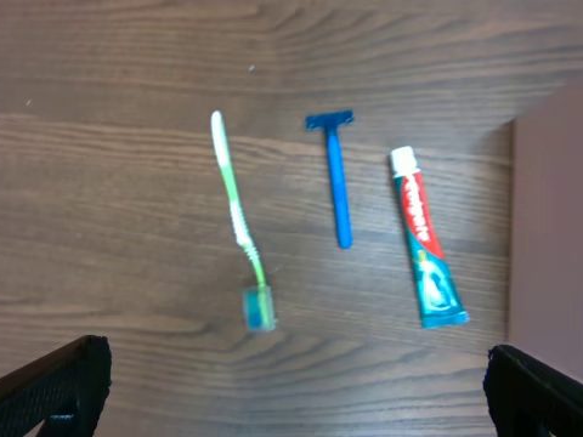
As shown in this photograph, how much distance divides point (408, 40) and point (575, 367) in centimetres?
27.4

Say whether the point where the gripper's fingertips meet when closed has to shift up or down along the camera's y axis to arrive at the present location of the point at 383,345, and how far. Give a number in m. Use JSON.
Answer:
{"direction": "down", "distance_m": 0.070}

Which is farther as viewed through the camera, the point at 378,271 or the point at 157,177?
the point at 157,177

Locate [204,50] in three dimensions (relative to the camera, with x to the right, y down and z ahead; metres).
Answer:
(-0.078, -0.151, 0.355)

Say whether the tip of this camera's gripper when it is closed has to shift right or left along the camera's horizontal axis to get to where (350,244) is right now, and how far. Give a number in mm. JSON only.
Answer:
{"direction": "right", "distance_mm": 48}

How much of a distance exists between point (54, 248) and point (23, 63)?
17.7 cm

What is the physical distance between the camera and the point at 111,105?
14.10 inches

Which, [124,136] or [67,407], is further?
[124,136]

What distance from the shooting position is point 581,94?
236 mm

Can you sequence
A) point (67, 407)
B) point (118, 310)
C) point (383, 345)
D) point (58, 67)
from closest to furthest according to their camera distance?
point (67, 407) → point (383, 345) → point (118, 310) → point (58, 67)

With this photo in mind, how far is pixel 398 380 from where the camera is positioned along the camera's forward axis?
31.7 centimetres

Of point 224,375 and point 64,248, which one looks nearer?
point 224,375

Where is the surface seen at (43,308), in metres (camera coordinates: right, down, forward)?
(-0.219, 0.080, 0.347)

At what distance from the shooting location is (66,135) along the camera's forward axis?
0.359 m

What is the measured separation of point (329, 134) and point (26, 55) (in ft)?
0.972

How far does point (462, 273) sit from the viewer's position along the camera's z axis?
320 mm

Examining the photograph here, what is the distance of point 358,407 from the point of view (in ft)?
1.044

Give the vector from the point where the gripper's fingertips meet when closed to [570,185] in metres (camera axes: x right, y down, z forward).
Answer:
(0.173, -0.055, 0.145)

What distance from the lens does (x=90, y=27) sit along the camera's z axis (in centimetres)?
36.7

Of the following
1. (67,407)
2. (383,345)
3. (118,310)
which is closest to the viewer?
(67,407)

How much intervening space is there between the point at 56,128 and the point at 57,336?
0.187 m

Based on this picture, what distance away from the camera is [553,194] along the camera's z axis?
0.259m

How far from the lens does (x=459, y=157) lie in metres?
0.328

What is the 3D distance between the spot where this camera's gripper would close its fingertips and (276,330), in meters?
0.242

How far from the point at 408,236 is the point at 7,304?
0.353 m

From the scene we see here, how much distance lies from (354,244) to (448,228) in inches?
3.11

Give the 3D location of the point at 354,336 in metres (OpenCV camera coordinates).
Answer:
(0.052, 0.097, 0.323)
